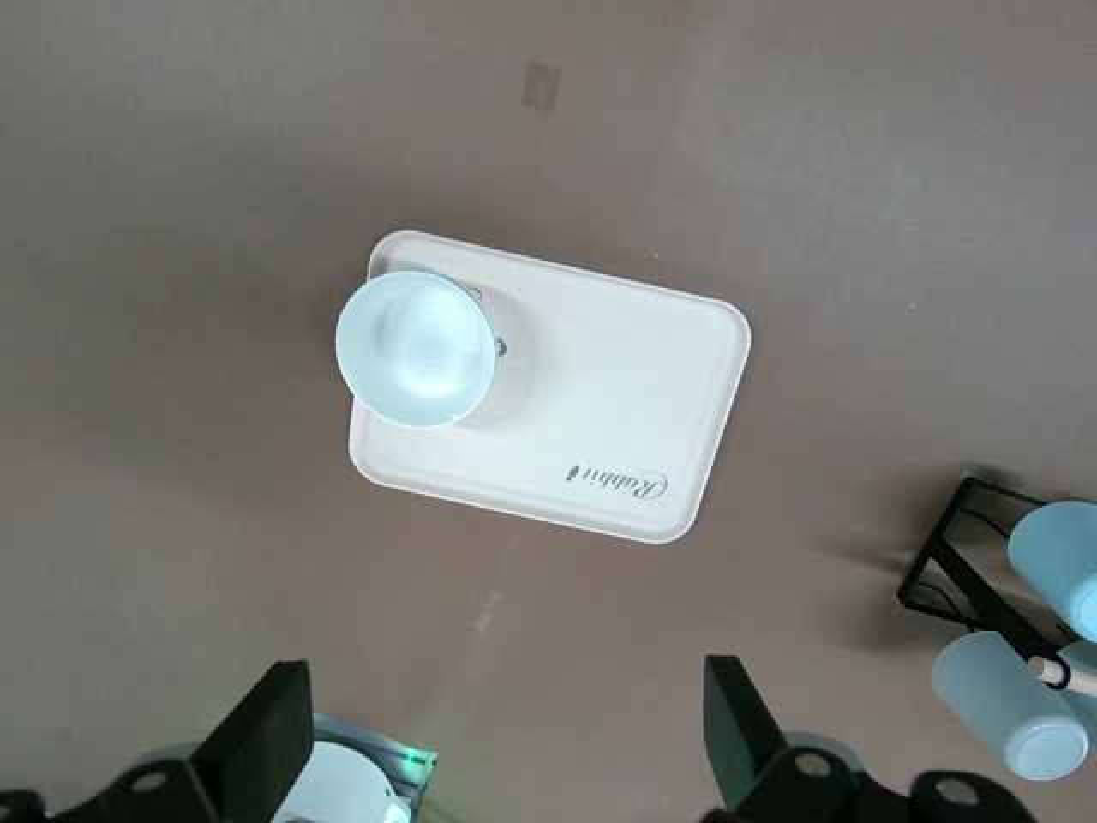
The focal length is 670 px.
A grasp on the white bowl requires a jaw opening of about 12 cm.
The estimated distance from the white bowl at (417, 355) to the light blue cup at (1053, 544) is 49 cm.
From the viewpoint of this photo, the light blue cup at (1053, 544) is 47 cm away.
